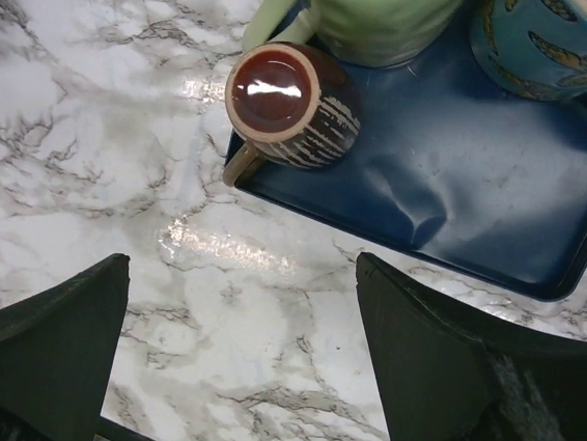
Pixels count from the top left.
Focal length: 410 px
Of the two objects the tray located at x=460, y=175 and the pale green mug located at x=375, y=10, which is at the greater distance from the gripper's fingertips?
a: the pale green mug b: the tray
b

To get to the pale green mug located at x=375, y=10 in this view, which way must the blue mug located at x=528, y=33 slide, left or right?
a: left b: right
a

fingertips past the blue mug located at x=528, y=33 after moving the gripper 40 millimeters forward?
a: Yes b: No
b

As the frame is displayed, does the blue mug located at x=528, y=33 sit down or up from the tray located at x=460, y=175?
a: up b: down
a

